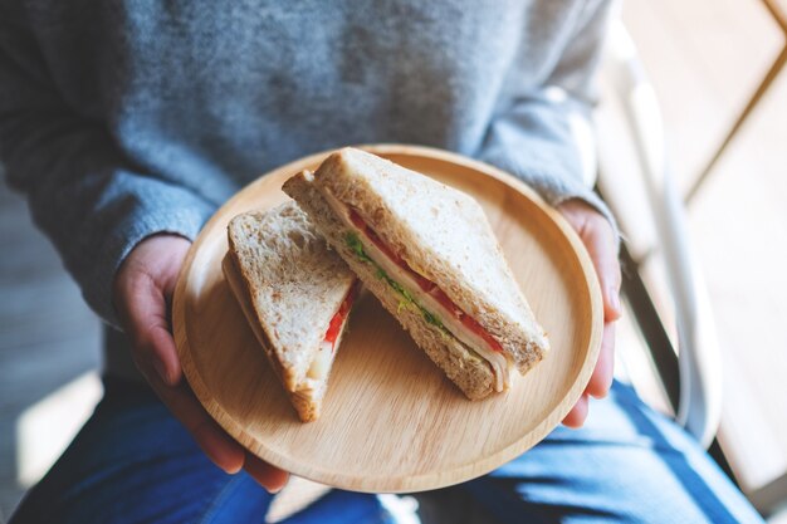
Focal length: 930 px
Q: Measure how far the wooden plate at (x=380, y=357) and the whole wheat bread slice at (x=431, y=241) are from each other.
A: about 7.5 cm
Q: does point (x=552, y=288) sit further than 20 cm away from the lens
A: yes
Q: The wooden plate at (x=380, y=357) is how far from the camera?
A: about 53.7 cm
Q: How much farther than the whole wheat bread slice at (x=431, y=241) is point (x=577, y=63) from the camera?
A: about 14.2 cm
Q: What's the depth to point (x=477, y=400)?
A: about 51.9 cm
